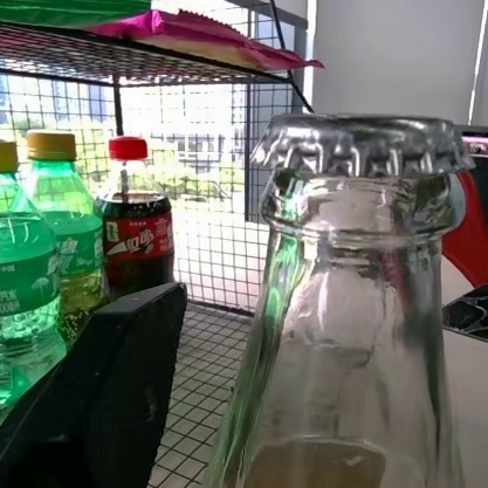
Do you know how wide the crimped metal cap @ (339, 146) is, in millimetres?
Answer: 11 millimetres
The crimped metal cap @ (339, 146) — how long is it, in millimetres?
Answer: 39 millimetres
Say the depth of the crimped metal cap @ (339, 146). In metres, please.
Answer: 0.082 metres
